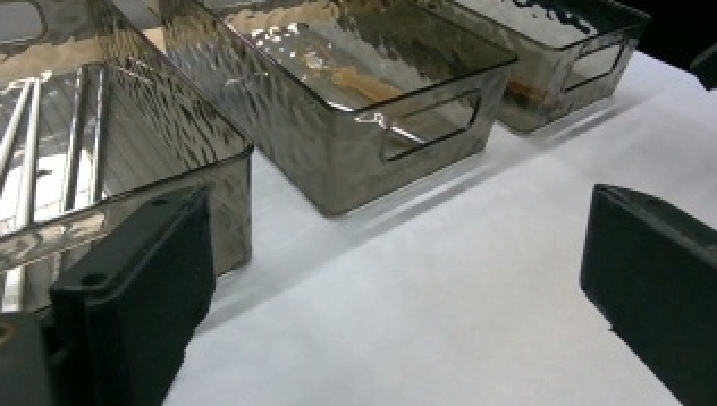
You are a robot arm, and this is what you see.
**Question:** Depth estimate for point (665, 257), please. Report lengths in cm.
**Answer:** 7.6 centimeters.

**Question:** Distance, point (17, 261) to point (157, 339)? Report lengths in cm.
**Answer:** 13.6 centimeters.

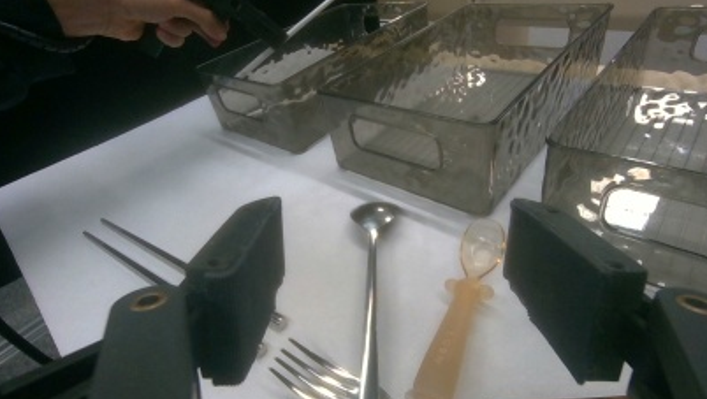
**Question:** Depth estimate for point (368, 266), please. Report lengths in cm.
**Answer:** 24.4 centimeters.

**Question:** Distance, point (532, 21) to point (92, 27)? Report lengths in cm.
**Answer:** 43.4 centimeters.

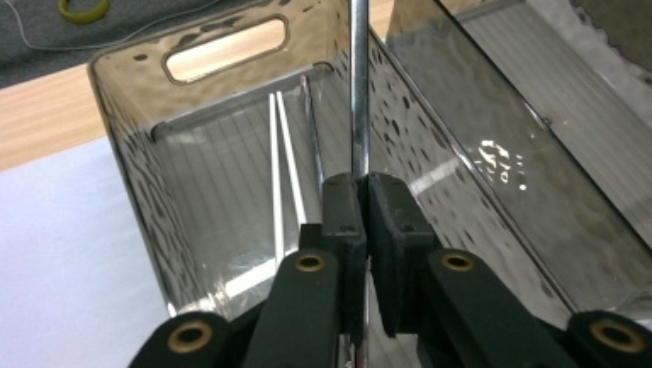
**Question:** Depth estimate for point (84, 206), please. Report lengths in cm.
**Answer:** 24.9 centimeters.

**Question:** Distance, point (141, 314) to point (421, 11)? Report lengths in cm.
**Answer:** 26.3 centimeters.

